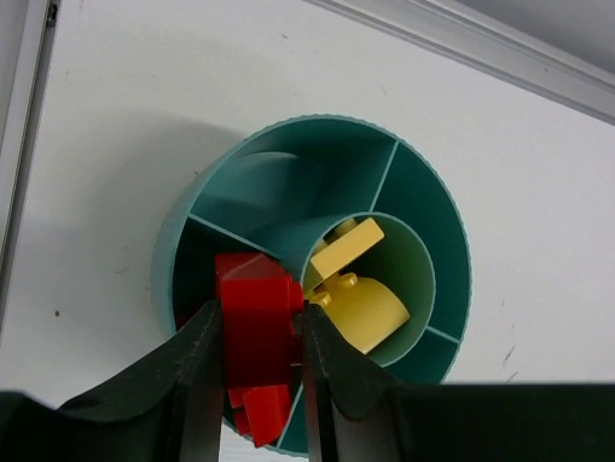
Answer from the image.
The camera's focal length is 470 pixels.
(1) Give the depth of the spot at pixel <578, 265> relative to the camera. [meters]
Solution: Roughly 0.412 m
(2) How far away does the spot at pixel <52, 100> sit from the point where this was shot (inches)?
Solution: Roughly 9.6 in
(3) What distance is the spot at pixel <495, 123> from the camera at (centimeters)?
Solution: Roughly 37.7 cm
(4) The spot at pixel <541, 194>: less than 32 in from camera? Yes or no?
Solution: Yes
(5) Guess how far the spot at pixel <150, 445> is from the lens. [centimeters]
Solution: Roughly 5.9 cm
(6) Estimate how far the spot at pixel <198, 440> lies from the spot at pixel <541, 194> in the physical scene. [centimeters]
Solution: Roughly 38.0 cm
